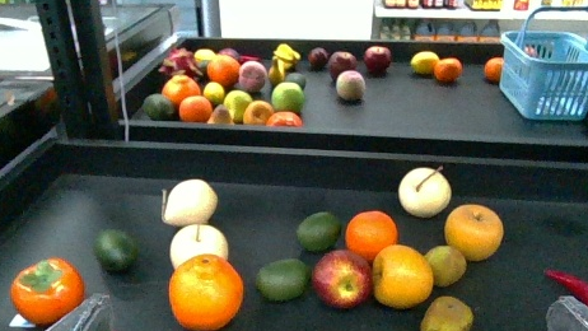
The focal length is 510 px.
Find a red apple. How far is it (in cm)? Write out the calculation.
Pixel: (343, 274)
Opposite edges: (312, 279), (371, 279)
Apparent size = 371 - 312 = 59 px
Physical size ≈ 7.8 cm
Depth = focal length · physical size / apparent size = 510 · 7.8 / 59 = 67.4 cm
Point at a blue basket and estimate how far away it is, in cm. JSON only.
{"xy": [549, 83], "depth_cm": 135.9}
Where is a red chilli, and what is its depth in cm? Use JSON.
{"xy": [583, 287], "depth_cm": 70.1}
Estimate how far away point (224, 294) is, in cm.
63.4
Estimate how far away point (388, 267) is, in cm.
67.9
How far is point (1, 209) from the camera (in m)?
0.86
